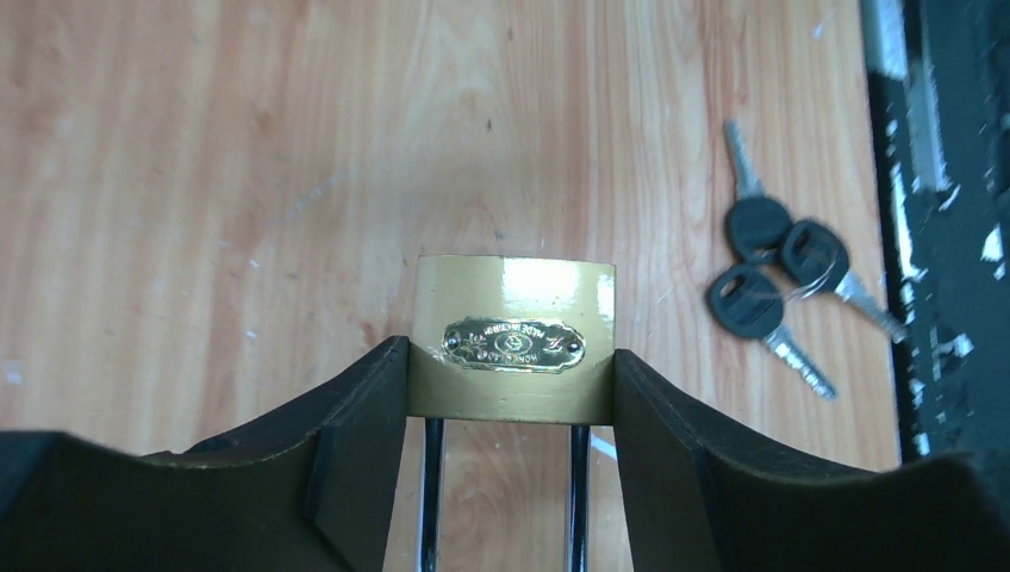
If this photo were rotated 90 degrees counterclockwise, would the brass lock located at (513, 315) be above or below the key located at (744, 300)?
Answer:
below
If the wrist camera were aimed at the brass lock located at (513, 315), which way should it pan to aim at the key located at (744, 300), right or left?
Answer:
right
